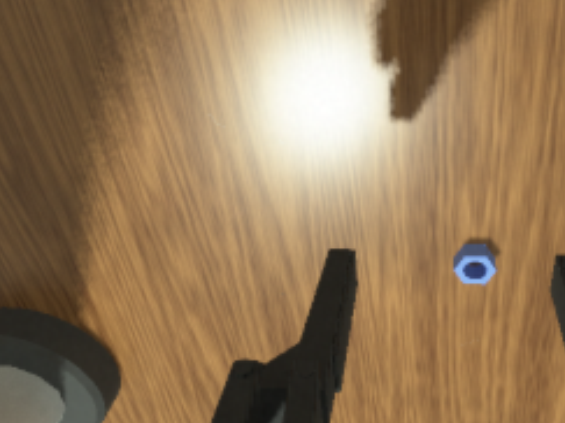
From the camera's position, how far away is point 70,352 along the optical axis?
1.073 feet

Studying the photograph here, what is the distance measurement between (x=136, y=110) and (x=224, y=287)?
0.323 feet

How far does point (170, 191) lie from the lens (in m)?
0.263

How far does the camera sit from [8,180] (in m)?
0.281

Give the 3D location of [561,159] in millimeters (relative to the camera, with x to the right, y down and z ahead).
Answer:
(110, -20, 206)

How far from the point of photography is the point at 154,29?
0.216m

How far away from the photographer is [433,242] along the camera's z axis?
24.7cm

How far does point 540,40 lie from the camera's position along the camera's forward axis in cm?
18.0

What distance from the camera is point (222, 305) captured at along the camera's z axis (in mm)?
302

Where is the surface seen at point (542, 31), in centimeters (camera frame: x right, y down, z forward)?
(9.1, -6.3, 17.8)

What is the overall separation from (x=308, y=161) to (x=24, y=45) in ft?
0.383

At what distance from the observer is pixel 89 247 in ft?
0.972
